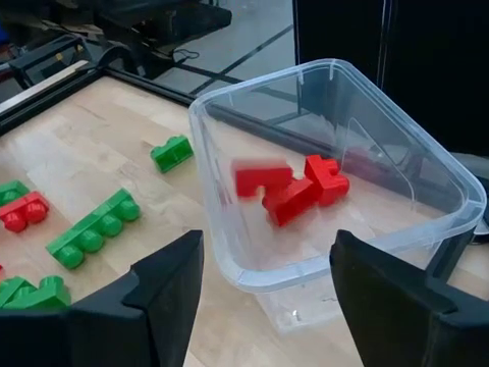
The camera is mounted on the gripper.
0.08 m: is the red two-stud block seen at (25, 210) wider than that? No
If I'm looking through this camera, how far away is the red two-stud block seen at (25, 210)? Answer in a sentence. Looking through the camera, the red two-stud block seen at (25, 210) is about 49.5 cm away.
